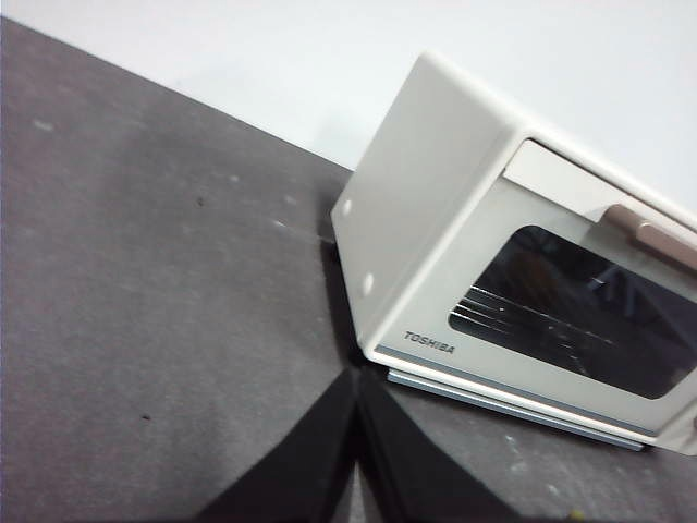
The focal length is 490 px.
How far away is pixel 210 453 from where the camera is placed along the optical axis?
0.252 meters

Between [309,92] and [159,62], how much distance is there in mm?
197

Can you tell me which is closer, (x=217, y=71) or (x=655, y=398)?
(x=655, y=398)

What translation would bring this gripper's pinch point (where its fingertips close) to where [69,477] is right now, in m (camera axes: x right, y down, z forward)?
(-0.123, 0.062, 0.087)

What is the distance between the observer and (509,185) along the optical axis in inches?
10.93

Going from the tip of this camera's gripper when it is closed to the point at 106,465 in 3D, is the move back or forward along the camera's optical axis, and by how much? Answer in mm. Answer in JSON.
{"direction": "forward", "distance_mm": 99}

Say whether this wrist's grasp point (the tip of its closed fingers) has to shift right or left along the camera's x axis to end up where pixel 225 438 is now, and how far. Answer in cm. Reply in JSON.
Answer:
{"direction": "left", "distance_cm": 7.0}

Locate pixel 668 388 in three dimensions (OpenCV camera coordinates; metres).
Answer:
(0.257, 0.105, 0.411)

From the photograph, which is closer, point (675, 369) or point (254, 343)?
point (254, 343)

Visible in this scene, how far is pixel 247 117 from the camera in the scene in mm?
698

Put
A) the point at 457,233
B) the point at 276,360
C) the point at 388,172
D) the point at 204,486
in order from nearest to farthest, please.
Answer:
the point at 204,486 < the point at 457,233 < the point at 276,360 < the point at 388,172

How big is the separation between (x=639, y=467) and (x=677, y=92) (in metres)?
0.597

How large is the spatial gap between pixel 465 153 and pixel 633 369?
234 mm

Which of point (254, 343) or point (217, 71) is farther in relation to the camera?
point (217, 71)

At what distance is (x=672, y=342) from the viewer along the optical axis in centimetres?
38.0

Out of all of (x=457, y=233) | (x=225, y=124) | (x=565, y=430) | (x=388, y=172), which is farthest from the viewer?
(x=225, y=124)

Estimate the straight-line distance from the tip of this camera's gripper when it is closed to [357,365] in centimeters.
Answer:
25.3

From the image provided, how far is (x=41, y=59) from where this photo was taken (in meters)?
0.535

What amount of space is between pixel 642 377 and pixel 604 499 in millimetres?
101

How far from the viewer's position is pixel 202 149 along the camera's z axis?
1.813ft

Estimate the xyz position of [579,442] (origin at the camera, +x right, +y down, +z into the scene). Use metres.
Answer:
(0.199, 0.161, 0.444)

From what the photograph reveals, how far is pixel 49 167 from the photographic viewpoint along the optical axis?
382 millimetres

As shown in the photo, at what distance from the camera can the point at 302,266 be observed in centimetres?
45.1

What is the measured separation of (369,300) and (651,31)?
65.1 cm

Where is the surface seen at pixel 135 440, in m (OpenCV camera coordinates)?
(-0.106, 0.085, 0.238)

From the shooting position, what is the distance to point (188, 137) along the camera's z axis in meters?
0.561

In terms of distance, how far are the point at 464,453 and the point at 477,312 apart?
4.10 inches
